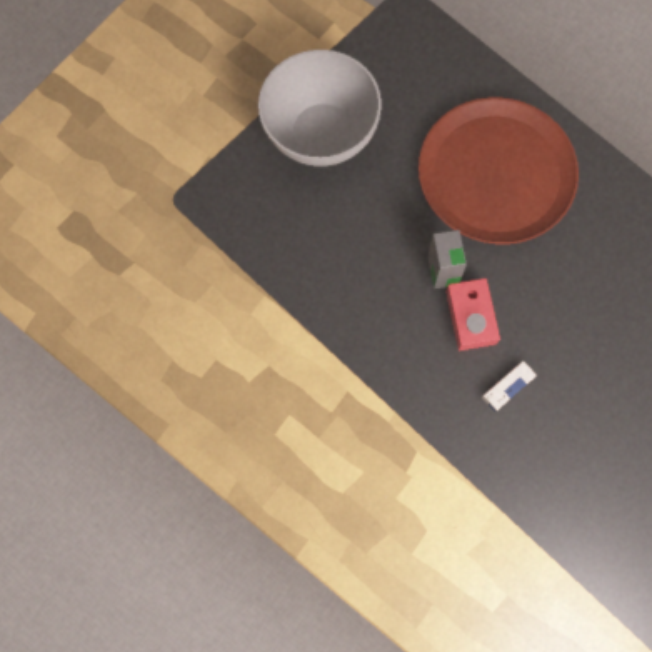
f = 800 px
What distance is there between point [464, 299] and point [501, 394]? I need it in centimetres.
9.7 centimetres.
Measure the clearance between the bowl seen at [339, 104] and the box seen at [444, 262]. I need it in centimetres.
11.6 centimetres.
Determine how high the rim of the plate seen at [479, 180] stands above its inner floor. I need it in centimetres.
0.9 centimetres.
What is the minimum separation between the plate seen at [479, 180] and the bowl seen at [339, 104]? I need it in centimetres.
5.6 centimetres.
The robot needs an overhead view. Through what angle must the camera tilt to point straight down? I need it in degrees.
14 degrees.
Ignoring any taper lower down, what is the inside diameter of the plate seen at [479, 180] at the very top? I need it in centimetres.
16.0 centimetres.
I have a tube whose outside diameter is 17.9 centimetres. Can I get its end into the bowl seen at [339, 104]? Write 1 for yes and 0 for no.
0
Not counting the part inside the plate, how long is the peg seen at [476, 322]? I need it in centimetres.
0.6 centimetres.
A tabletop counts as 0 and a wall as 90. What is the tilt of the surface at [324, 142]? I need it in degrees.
0 degrees.
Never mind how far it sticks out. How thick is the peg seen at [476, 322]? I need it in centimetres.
1.9 centimetres.
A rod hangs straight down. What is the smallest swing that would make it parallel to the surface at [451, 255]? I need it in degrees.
89 degrees.
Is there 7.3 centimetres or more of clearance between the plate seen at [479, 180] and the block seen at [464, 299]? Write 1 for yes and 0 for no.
0
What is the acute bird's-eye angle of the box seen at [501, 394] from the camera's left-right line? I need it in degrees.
40 degrees.
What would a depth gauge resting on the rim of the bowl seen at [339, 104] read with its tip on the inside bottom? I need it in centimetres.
5.5 centimetres.
